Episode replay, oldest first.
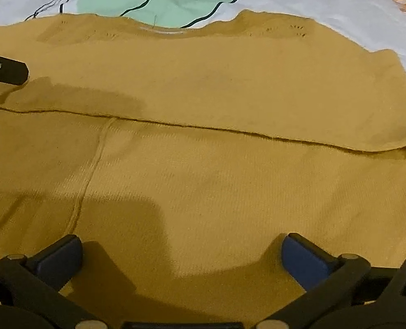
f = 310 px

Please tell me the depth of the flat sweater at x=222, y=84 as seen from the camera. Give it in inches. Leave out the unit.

7.8

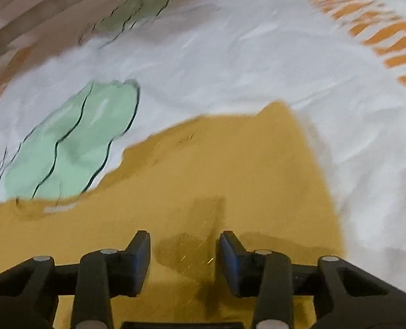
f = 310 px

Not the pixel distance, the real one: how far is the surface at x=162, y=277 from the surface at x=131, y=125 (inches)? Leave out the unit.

7.0

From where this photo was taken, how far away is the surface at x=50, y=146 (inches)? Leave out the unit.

13.2

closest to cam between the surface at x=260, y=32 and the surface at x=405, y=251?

surface at x=405, y=251

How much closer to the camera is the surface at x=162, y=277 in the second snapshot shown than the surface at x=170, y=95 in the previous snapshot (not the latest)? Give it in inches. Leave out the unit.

1.4

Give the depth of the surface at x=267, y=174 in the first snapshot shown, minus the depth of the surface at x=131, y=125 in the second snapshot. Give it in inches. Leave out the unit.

-5.5

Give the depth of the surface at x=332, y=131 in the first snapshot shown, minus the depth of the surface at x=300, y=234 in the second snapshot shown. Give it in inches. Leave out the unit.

1.1

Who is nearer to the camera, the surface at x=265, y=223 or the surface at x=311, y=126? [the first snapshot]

surface at x=265, y=223

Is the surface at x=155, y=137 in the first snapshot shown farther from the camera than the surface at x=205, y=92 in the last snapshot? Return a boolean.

false

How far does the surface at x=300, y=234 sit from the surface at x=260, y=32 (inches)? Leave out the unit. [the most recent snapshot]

11.6

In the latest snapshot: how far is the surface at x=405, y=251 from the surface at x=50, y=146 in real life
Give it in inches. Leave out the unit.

14.1

